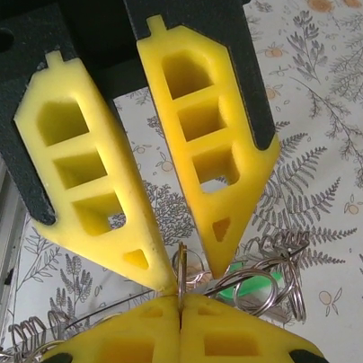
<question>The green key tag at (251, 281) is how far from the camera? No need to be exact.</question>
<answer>Approx. 22 cm</answer>
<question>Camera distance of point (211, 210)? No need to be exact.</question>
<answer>Approx. 9 cm</answer>
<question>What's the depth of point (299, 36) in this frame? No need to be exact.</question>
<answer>Approx. 36 cm</answer>
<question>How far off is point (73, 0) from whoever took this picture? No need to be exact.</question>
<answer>Approx. 9 cm</answer>
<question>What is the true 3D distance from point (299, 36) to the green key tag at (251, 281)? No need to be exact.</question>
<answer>Approx. 27 cm</answer>
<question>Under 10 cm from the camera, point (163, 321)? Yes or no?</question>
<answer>Yes</answer>
